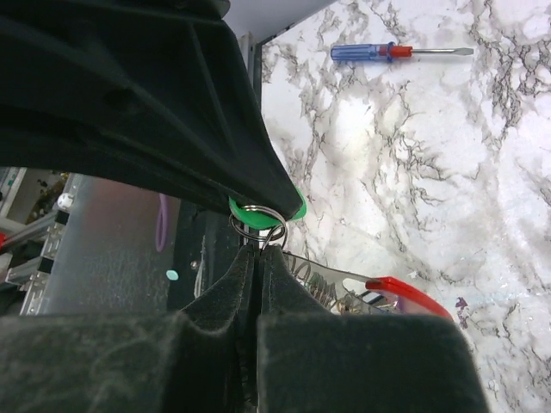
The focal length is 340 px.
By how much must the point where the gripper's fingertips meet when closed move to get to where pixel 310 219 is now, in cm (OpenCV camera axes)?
(4.4, -0.6, 25.5)

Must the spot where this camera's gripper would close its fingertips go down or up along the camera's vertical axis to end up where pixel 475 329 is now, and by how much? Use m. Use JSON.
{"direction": "down", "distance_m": 0.077}

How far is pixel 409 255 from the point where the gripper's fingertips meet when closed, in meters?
0.218

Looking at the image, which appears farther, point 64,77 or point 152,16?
point 152,16

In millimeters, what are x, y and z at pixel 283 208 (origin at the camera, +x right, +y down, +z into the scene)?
(2, 0, 133)

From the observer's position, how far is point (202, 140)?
4.49 inches

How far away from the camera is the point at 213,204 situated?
4.92 inches

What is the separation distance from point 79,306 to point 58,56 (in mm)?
644

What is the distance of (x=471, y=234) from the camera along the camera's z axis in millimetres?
299

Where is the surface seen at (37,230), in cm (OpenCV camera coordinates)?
(-57.4, 5.1, 79.5)

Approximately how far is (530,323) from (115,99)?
0.306 m

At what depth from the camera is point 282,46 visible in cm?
59.8

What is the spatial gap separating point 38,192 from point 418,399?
269.2cm

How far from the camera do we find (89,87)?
7.9cm

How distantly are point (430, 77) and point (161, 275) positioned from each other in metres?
0.453

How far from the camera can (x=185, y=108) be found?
0.375ft

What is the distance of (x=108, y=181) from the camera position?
2.458 feet

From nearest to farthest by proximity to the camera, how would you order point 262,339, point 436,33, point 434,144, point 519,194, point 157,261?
point 262,339, point 519,194, point 434,144, point 436,33, point 157,261

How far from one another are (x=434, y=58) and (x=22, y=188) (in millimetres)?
2438

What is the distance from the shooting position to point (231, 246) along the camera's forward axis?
45.8 centimetres

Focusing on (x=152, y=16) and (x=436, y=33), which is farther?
(x=436, y=33)

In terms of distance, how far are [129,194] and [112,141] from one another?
0.619 metres

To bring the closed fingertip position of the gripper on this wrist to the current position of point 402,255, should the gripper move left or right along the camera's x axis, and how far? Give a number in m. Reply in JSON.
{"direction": "right", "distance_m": 0.126}

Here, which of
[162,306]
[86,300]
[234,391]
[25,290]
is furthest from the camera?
[25,290]

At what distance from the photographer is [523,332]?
0.251 metres

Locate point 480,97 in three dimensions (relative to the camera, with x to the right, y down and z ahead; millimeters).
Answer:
(212, -116, 349)
